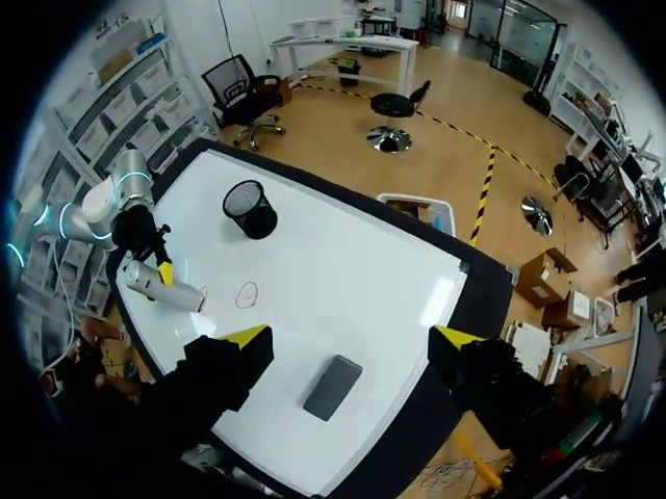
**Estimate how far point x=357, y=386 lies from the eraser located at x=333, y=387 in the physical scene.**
5.0 centimetres.

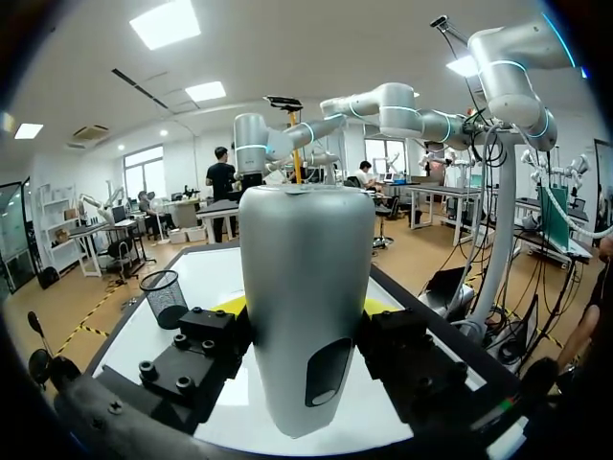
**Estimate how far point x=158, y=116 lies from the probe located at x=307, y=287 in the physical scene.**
448.6 centimetres.

